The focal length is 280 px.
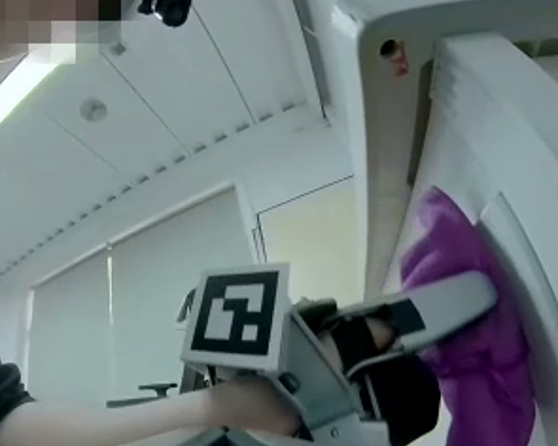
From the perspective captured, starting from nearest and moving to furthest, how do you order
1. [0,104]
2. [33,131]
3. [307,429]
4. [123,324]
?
1. [307,429]
2. [0,104]
3. [33,131]
4. [123,324]

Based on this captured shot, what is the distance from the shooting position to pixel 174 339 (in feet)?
7.786

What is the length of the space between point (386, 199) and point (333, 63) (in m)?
2.088

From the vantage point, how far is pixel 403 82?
8.03 inches

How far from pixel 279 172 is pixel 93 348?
2.725m

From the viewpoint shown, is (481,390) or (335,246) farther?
(335,246)

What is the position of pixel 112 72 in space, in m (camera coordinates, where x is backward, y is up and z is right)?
(-1.974, 1.237, -1.236)

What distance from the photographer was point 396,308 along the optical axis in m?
0.150

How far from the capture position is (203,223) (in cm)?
287.7

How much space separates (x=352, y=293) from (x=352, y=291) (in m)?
0.012

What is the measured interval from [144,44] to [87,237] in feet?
7.681

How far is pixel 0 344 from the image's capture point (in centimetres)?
280.1

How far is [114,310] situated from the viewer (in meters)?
2.693

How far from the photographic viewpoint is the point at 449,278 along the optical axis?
0.532ft

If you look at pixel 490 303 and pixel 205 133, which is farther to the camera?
pixel 205 133

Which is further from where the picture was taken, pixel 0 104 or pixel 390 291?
pixel 0 104

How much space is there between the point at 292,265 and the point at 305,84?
1.614 meters

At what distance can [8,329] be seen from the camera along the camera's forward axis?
2.888 m

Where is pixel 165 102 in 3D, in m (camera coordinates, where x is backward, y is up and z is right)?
(-2.379, 1.083, -0.951)

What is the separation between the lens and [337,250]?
1678mm

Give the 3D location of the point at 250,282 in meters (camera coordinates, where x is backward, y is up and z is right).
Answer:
(-0.169, -0.036, -0.017)

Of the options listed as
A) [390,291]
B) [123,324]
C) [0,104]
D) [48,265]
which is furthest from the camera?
[48,265]

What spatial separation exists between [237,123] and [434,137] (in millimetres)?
2789
